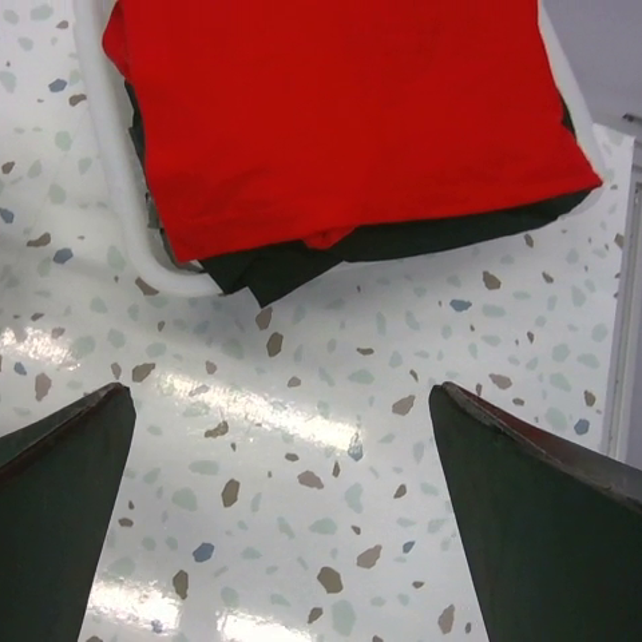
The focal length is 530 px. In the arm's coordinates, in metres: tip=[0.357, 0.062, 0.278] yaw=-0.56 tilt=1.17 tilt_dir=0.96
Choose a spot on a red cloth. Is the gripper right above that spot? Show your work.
Red cloth: at (305, 119)
Where the gripper would land: (240, 450)
Error right in the image ≈ 0.025 m
Error up in the image ≈ 0.169 m
Image right, in the arm's axes = (cos(yaw), sin(yaw)) = (cos(-0.56), sin(-0.56)) = (0.847, -0.531)
Image up, in the arm's axes = (-sin(yaw), cos(yaw)) = (0.531, 0.847)
Move = error right × image right + error up × image up = 0.025 × (0.847, -0.531) + 0.169 × (0.531, 0.847) = (0.111, 0.130) m
Goal = tip + move = (0.357, 0.062) + (0.111, 0.130) = (0.468, 0.192) m
Distance to move = √(0.111² + 0.130²) = 0.171 m
Lined up (within 0.02 m)? 0.171 ≥ 0.02, so no
